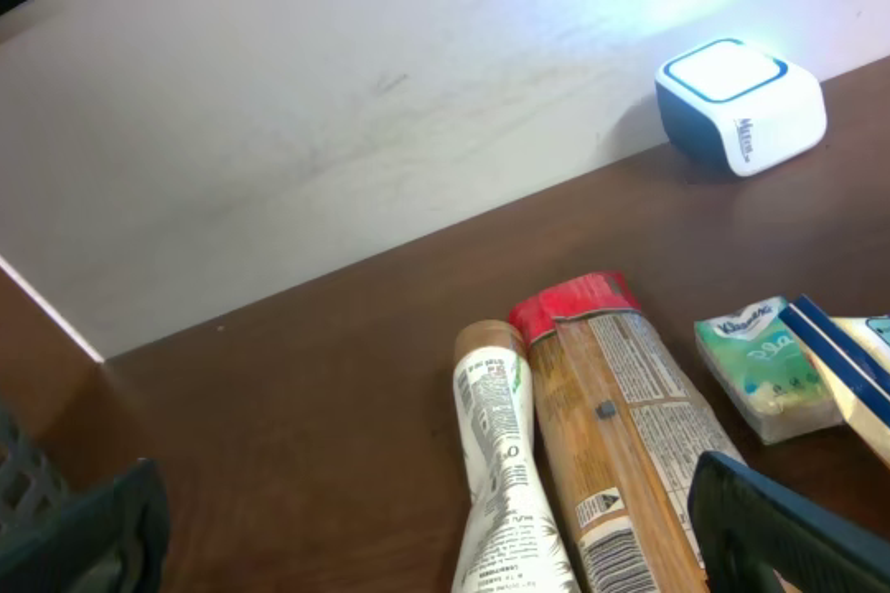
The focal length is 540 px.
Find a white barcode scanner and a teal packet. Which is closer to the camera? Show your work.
White barcode scanner: pixel (739, 99), depth ≈ 44.2 cm
Teal packet: pixel (762, 368), depth ≈ 26.2 cm
Compare the depths: 26.2 < 44.2
Closer to the camera: teal packet
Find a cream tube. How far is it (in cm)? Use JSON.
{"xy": [513, 552], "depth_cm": 22.0}
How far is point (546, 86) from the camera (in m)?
0.56
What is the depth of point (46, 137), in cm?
59.0
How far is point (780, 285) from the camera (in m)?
0.34
